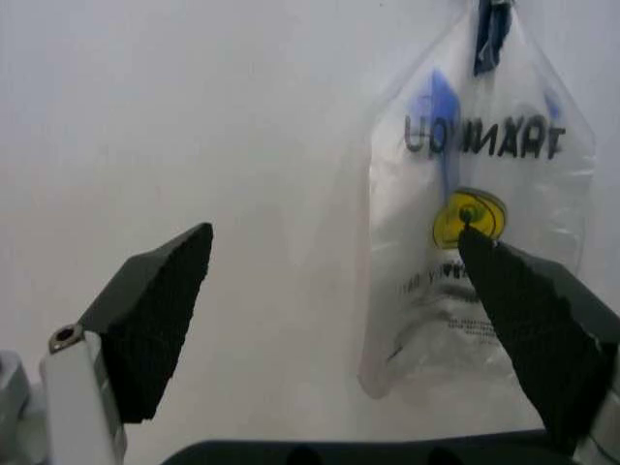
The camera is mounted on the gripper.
Tell me the distance from the camera to the spot at <146, 85>. Roughly is fine. Tell me briefly.
=> Looks like 35 centimeters.
Work out which of the spot at <353, 134> and the spot at <510, 418> is closer to the camera. Tell me briefly.
=> The spot at <353, 134> is closer to the camera.
What's the camera's distance to the bag @ <484, 165>? Roughly is fine. Tell me briefly. If it isn't there, say "NOT_FOUND".
=> 40 centimeters, roughly.
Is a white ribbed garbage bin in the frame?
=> Nope
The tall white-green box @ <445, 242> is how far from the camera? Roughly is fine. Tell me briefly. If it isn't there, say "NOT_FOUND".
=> NOT_FOUND
